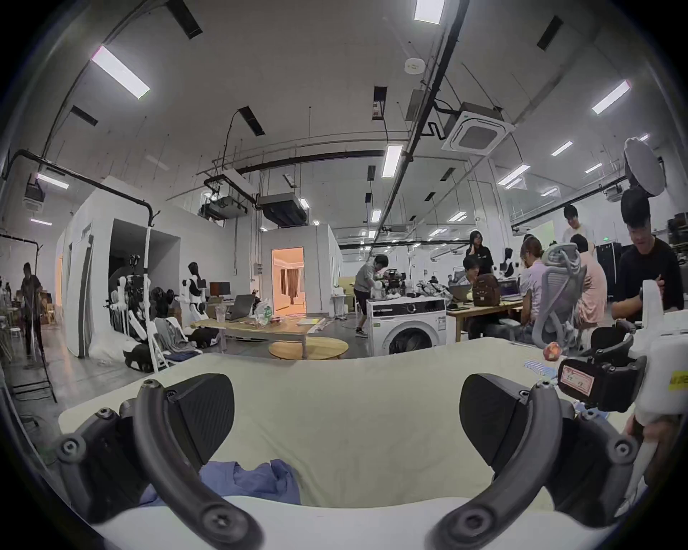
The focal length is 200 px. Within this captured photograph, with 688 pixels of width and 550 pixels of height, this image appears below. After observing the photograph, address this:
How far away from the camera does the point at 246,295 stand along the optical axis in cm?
160.5

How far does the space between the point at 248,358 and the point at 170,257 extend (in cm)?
456.0

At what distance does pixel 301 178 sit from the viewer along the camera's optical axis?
6993mm

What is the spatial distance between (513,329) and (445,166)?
734.6 cm

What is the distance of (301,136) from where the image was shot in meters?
4.813

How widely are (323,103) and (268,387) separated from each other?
5.459 m

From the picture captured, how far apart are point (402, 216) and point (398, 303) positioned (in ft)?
27.519

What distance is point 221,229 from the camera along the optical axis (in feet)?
17.773

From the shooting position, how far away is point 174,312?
11.377 feet

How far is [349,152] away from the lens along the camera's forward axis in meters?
3.705

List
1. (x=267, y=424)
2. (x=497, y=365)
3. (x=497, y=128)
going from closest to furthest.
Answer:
(x=267, y=424)
(x=497, y=365)
(x=497, y=128)

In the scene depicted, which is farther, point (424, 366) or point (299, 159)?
point (299, 159)

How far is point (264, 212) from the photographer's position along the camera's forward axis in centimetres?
532.8

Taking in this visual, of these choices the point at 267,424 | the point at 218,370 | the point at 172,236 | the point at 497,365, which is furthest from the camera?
the point at 172,236

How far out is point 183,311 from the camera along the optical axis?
3.715m

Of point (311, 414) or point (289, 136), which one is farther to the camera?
point (289, 136)

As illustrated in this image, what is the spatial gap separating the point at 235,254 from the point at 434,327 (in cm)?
605.1

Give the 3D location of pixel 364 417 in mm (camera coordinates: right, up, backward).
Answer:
(61, -434, -525)

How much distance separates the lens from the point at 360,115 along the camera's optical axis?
4.177 m

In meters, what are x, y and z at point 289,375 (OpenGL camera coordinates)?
(-0.266, -0.480, -0.890)

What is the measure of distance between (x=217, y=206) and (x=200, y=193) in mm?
1196

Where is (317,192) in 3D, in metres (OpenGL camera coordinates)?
(-1.104, 3.393, -7.808)

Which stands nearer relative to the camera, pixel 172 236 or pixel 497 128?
pixel 497 128
